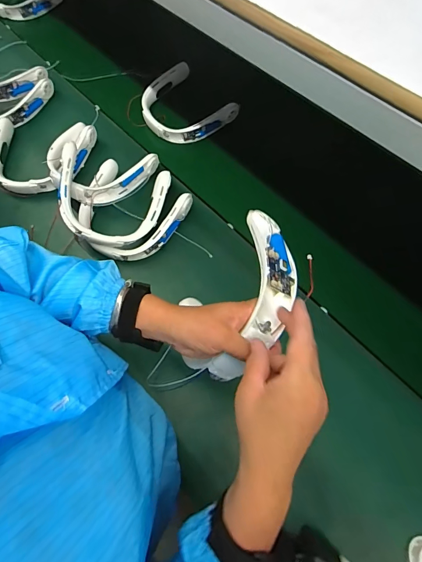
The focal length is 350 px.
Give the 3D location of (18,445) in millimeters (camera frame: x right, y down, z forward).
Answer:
(-126, 104, 228)

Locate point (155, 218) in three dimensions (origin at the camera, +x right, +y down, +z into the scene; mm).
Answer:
(-119, -135, 698)

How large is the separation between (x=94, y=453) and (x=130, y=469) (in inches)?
1.69

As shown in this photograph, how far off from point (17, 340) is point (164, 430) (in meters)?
0.232

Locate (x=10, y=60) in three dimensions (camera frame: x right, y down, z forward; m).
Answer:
(-0.617, -0.679, 0.910)

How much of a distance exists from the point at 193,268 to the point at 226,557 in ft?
1.562

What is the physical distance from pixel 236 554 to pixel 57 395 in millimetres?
196

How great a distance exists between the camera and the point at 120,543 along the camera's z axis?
0.257m

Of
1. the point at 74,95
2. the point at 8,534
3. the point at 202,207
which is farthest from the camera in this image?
the point at 74,95

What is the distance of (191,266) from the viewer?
724mm

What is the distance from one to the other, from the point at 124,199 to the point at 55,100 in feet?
1.392

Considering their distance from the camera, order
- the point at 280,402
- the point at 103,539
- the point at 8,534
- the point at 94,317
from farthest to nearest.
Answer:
the point at 94,317, the point at 280,402, the point at 103,539, the point at 8,534

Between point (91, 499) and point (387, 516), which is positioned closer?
point (91, 499)

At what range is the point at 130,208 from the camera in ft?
2.420

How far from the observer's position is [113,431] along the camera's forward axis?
1.056 ft

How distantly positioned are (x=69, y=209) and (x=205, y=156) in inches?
14.06

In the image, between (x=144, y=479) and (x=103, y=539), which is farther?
(x=144, y=479)

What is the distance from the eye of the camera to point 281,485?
31.2 cm

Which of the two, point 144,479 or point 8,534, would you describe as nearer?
point 8,534

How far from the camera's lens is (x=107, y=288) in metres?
0.395

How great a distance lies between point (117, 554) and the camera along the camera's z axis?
25.0 centimetres

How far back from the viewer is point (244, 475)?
12.68 inches

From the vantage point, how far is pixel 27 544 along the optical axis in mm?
210
